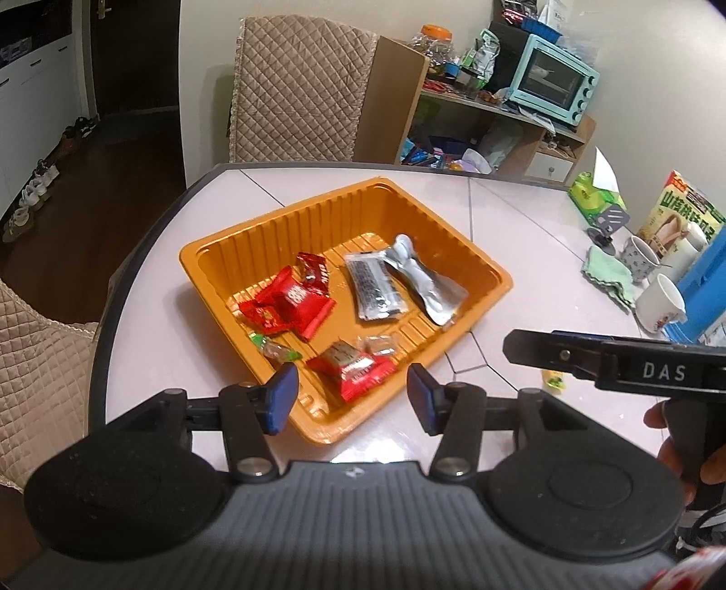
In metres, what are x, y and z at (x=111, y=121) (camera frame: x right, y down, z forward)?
(-1.997, -1.361, 1.986)

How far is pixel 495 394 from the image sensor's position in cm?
32.0

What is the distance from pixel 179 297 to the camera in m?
0.321

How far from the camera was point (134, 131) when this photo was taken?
1906 millimetres

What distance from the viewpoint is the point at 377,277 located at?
1.166ft

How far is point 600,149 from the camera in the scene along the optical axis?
1074 mm

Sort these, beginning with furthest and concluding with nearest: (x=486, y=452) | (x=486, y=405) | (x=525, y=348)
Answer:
(x=486, y=452)
(x=525, y=348)
(x=486, y=405)

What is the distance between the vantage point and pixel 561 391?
334mm

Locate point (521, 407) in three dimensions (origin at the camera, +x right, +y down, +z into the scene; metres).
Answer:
(0.046, 0.034, 0.082)

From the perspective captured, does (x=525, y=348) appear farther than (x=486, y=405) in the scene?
Yes

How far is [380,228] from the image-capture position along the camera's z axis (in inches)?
17.00

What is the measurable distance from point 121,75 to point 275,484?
10.045ft

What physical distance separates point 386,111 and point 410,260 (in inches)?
34.90

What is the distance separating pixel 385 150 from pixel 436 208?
0.679 m

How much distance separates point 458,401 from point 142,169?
2.119 m

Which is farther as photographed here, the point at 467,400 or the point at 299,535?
the point at 467,400

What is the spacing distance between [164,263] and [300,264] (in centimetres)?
16.1

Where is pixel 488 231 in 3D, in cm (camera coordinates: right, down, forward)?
(21.7, -9.0, 51.3)

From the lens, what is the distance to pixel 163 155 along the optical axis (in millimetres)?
1736

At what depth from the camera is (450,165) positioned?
1.184 m

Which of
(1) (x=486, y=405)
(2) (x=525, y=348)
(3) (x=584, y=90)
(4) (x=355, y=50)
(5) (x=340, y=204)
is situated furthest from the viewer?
(3) (x=584, y=90)

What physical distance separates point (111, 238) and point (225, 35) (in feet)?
3.306
